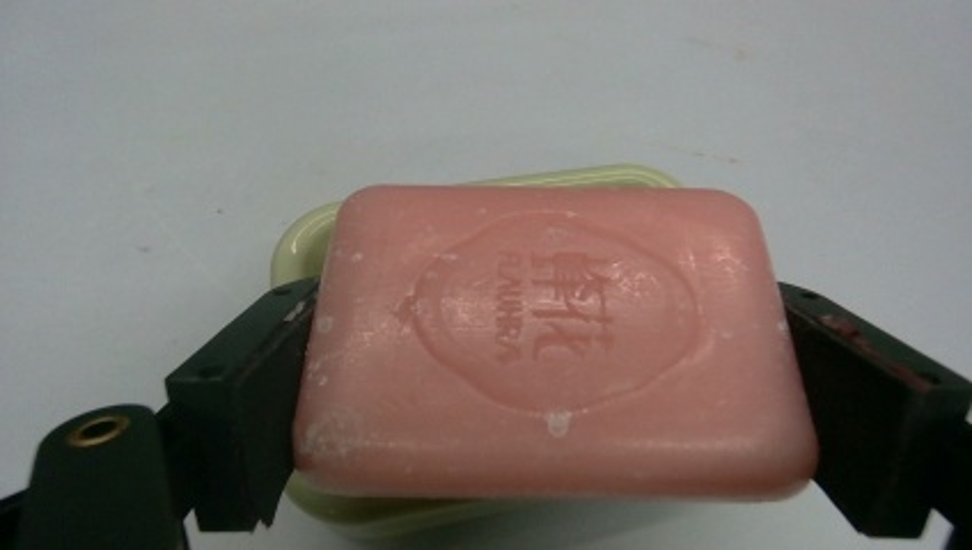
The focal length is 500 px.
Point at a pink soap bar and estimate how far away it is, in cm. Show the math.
Location: (551, 349)
Edges: (310, 341), (789, 341)
Apparent size = 789 - 310 = 479 px
True size ≈ 7.3 cm
Depth = focal length * true size / apparent size = 500 * 7.3 / 479 = 7.6 cm
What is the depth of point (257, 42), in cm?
22.1
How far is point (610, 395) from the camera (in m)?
0.070
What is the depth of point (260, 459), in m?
0.067
